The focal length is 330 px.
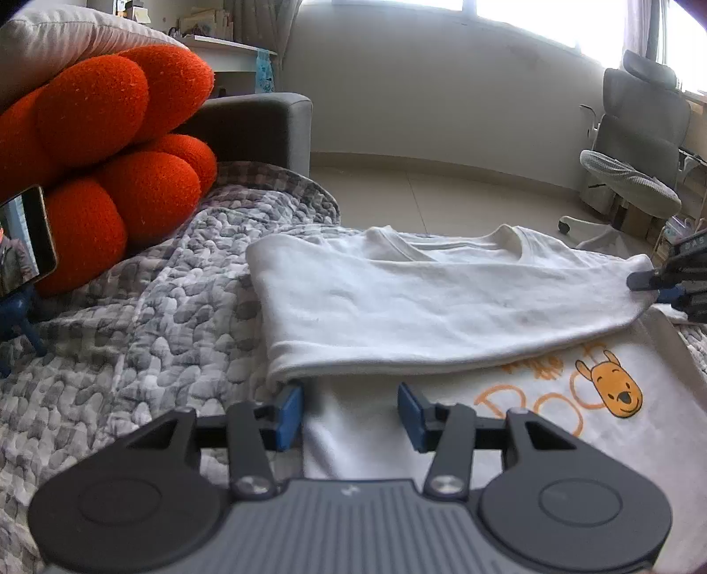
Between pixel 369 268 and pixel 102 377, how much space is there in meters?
0.204

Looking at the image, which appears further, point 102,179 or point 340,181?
point 340,181

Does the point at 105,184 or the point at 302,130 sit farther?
the point at 302,130

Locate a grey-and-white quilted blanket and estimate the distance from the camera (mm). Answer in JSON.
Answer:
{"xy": [133, 318], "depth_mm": 197}

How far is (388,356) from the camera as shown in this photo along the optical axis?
0.158 m

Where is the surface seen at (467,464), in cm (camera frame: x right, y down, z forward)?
(2.8, 3.7, 6.9)

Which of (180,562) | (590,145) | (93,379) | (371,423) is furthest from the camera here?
(590,145)

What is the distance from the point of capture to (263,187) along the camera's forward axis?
0.467 meters

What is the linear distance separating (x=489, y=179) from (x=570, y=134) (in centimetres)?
70.0

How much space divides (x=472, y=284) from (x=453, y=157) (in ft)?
6.289

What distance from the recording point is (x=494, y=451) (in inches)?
5.43

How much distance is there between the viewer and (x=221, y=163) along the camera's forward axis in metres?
0.461

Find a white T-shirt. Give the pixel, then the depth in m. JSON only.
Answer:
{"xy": [442, 305], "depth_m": 0.208}

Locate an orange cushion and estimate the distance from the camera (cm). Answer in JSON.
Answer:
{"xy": [102, 146], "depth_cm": 22.7}

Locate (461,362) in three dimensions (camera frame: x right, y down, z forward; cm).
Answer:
(6.2, 2.9, 17.6)

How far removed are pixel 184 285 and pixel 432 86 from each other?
193.1 cm

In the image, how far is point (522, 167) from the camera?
1.796 metres

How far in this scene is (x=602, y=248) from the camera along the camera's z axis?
3.982 ft

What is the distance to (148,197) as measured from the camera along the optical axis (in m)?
0.274

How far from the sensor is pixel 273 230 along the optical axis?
34.7 centimetres
